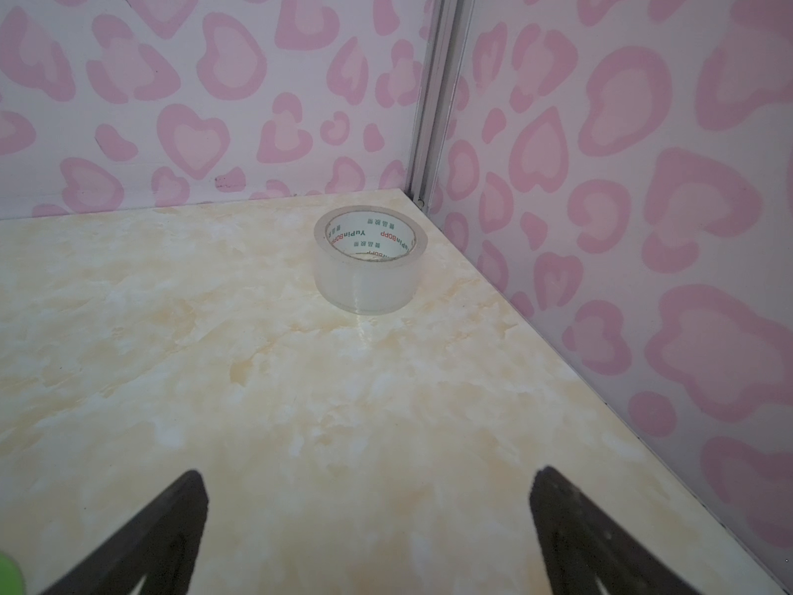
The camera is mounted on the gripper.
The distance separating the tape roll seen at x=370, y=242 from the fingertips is 26.5 centimetres.
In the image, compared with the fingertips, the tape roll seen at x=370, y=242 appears higher.
